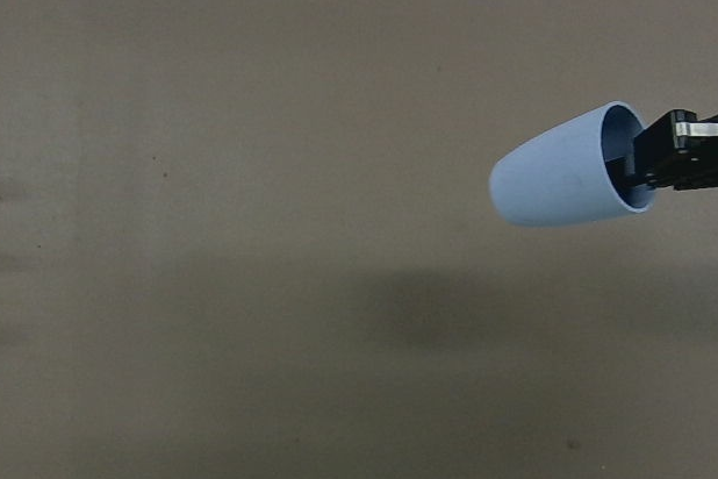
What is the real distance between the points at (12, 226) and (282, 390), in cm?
34.0
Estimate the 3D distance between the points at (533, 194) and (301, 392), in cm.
40.3
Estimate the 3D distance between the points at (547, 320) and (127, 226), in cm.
46.4
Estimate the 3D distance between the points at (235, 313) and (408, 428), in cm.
22.2
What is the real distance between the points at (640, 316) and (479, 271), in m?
0.18
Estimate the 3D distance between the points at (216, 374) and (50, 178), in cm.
27.7
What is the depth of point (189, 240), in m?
0.85
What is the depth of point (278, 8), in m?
0.88
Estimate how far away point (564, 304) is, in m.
0.85
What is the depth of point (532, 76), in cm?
87.5
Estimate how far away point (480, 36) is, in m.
0.88
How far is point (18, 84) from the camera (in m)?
0.87
